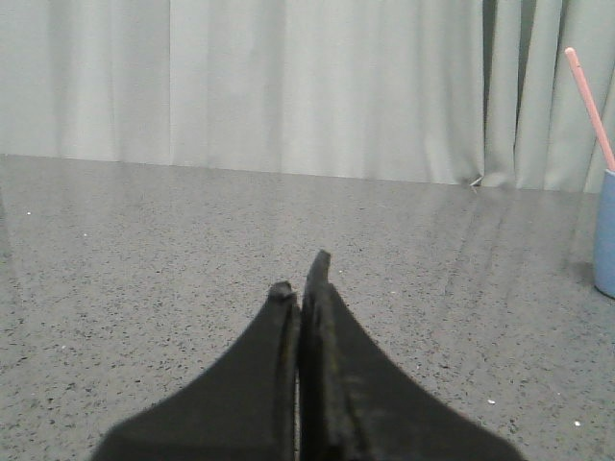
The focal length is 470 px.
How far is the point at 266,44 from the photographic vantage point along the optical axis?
73.1 centimetres

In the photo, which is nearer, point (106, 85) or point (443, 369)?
point (443, 369)

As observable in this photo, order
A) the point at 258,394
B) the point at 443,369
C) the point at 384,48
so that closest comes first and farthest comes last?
the point at 258,394
the point at 443,369
the point at 384,48

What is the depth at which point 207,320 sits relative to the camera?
0.328 metres

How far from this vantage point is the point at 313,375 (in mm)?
90

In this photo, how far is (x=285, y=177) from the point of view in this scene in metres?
0.773

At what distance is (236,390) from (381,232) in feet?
1.563

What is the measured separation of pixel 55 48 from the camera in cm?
73.6

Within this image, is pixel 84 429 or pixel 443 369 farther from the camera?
pixel 443 369

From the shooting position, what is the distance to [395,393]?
71mm

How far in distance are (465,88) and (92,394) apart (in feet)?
2.237

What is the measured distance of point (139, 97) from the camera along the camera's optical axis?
2.483 ft

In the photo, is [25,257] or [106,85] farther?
[106,85]

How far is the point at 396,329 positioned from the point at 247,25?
0.554 meters

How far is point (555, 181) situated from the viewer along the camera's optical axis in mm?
809

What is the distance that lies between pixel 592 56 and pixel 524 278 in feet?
1.620

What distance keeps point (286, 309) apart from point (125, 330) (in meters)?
0.241

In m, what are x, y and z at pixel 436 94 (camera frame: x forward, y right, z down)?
(0.759, 0.206, -0.184)

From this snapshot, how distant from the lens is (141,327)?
0.314m

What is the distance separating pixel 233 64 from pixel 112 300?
0.487 meters

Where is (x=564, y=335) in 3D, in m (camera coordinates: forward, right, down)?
(0.341, 0.184, 0.091)

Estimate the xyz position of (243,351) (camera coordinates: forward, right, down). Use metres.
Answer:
(0.085, -0.012, 0.025)

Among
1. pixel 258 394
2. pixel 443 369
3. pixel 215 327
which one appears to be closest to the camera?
pixel 258 394
